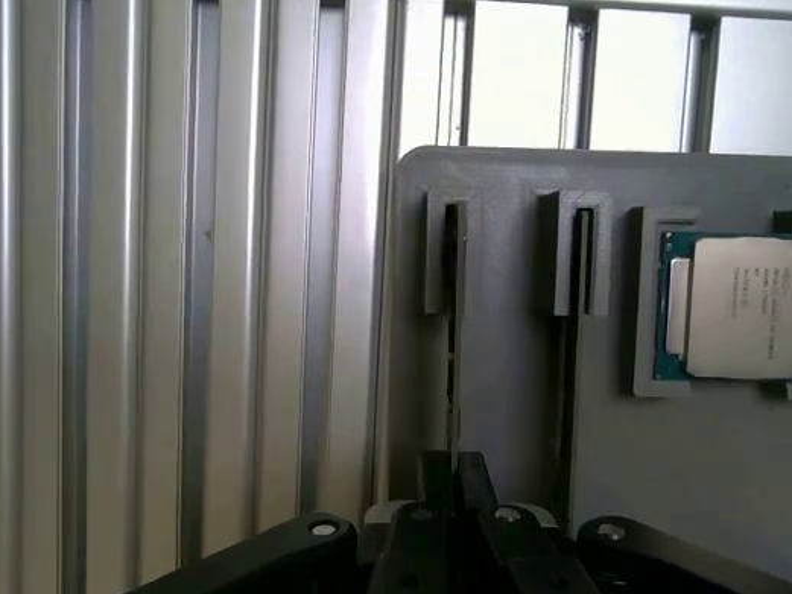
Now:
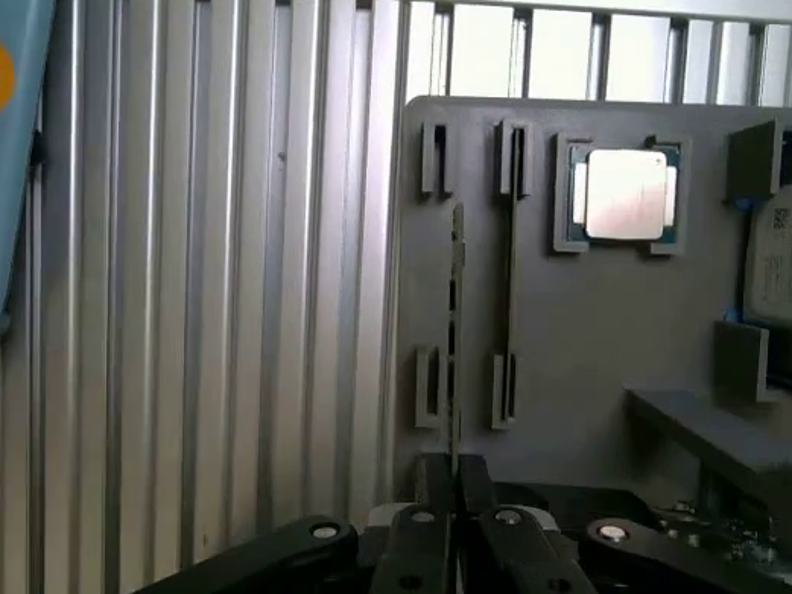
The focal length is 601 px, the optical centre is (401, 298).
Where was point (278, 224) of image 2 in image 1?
[204, 340]
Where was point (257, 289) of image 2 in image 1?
[172, 441]
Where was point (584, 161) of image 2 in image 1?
[685, 256]
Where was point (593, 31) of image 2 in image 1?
[690, 40]
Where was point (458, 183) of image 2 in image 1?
[481, 285]
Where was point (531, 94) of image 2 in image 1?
[594, 138]
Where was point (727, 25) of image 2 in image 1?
out of view
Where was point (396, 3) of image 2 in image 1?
out of view
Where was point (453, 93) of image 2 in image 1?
[474, 135]
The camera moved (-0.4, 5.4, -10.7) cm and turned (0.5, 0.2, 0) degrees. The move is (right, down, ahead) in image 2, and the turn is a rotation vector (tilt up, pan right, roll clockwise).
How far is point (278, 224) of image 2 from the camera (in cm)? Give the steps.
Same point in image 1: (204, 340)
Lens distortion: small
With the camera's turn undone = (204, 340) rotated by (-0.5, -0.2, 0) degrees = (202, 345)
Parallax in y = 345 - 224 = 121 px
Pixels from centre = 345 - 298 = 47 px
Depth = (focal length * move down - pixels from centre * move ahead) / parallax = (601 * 5.4 - 47 * (-10.7)) / 121 = (3245.4 - (-502.9)) / 121 = 3748.3 / 121 = 31.0 cm
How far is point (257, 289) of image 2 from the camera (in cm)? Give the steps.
Same point in image 1: (172, 441)
Lens distortion: small
With the camera's turn undone = (172, 441) rotated by (-0.5, -0.2, 0) degrees = (169, 447)
Parallax in y = 447 - 289 = 158 px
Pixels from centre = 447 - 298 = 149 px
Depth = (focal length * move down - pixels from centre * move ahead) / parallax = (601 * 5.4 - 149 * (-10.7)) / 158 = (3245.4 - (-1594.3)) / 158 = 4839.7 / 158 = 30.6 cm
